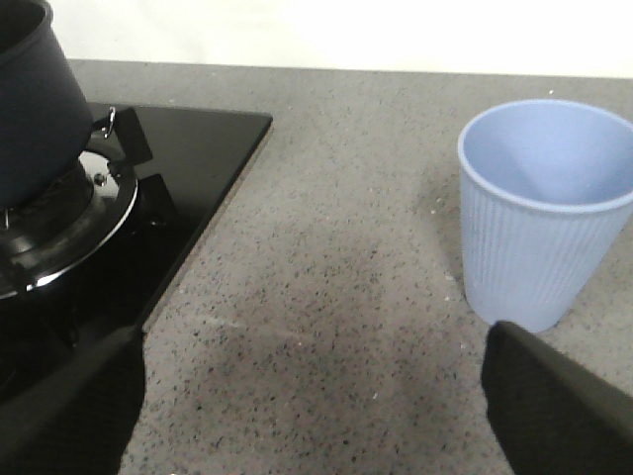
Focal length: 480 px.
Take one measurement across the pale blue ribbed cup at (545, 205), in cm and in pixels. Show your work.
Actual span: about 12.4 cm
Opposite edges: (545, 99), (545, 330)
Span in pixels = 330 - 99 = 231 px
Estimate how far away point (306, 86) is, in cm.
50.9
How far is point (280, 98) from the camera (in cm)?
49.9
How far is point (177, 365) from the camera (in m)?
0.286
